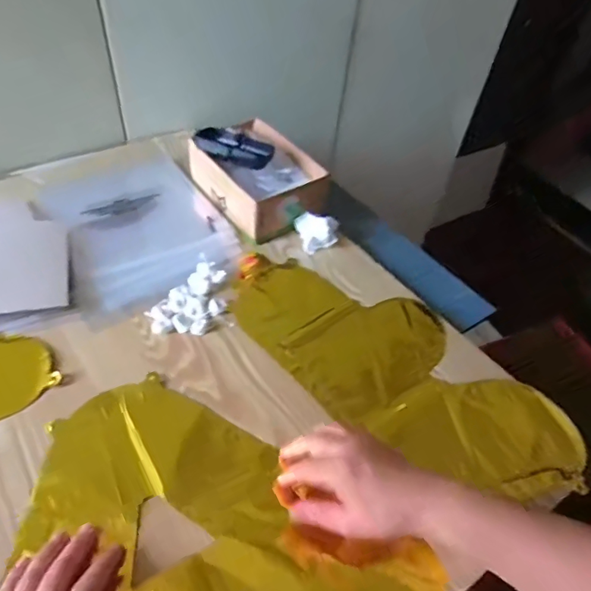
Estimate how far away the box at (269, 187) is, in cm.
67.4
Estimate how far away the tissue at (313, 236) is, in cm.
65.6
